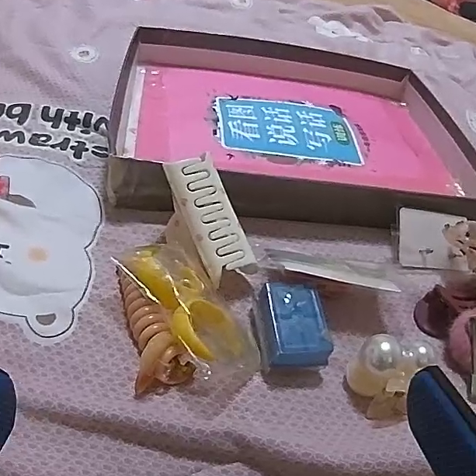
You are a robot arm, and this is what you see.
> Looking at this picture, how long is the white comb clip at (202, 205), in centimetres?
6.6 cm, roughly.
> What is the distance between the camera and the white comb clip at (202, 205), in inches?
Around 10.1 in.
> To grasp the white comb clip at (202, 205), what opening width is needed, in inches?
My estimate is 1.1 in.
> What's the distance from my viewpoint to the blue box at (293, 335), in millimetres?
223 mm, roughly.
